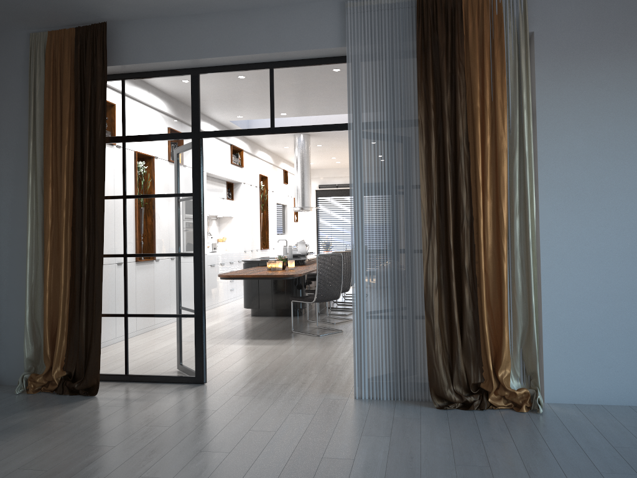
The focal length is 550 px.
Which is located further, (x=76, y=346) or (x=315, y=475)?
(x=76, y=346)

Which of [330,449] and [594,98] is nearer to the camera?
[330,449]

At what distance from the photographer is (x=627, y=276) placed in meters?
3.90

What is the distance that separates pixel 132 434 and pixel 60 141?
8.31 feet

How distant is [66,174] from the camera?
181 inches

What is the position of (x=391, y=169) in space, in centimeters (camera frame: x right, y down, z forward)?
(55, -42, 418)

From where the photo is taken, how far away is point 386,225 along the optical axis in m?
4.15

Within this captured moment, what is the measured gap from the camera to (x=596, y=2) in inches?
156

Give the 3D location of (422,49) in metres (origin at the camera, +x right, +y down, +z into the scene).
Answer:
(0.77, -1.29, 4.08)

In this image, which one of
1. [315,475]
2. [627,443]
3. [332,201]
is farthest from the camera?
[332,201]

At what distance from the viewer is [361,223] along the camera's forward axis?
166 inches

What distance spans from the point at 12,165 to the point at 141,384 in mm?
2212

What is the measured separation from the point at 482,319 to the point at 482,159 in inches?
45.5

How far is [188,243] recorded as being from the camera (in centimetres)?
473

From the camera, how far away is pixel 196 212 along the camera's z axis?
186 inches

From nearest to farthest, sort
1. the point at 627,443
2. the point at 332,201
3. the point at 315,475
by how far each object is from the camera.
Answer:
the point at 315,475, the point at 627,443, the point at 332,201

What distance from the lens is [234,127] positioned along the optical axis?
467 cm

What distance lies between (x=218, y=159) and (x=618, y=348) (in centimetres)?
770

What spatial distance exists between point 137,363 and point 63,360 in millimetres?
597

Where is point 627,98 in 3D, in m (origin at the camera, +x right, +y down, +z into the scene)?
(2.20, -0.90, 3.92)

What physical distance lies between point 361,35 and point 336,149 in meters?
9.17

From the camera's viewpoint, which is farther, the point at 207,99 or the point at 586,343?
the point at 207,99

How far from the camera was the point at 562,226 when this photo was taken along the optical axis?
398 centimetres
